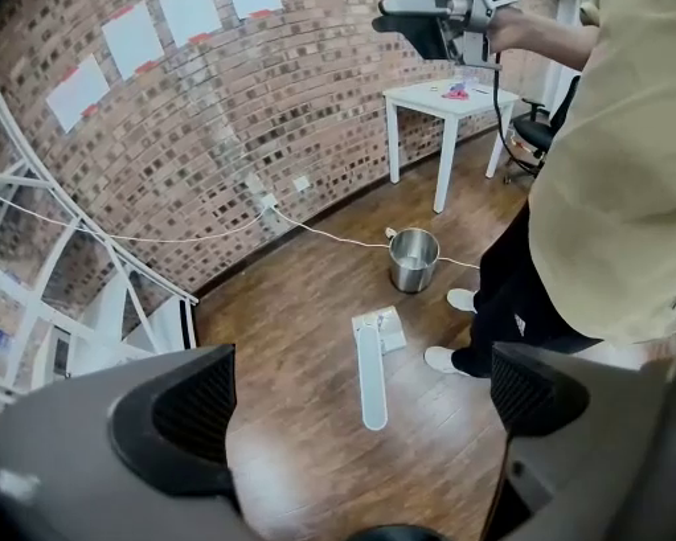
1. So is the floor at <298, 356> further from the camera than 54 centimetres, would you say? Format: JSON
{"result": true}
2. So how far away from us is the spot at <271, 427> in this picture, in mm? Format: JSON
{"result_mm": 897}
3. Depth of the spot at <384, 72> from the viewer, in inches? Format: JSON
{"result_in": 35}
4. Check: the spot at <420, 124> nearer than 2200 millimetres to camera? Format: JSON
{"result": true}
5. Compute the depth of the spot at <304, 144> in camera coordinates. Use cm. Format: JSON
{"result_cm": 107}
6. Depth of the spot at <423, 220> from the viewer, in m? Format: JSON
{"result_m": 1.30}
